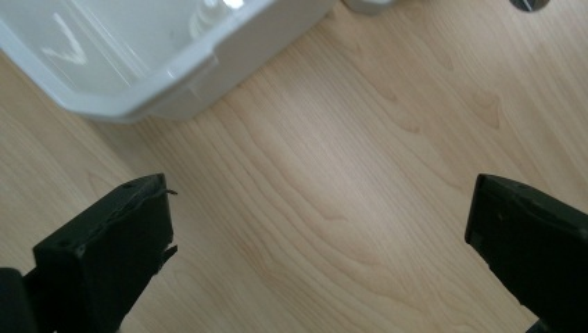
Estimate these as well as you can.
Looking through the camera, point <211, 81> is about 185 mm away.
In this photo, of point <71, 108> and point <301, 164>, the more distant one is point <301, 164>.
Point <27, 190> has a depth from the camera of 214 mm.
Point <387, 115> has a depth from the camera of 248 mm.
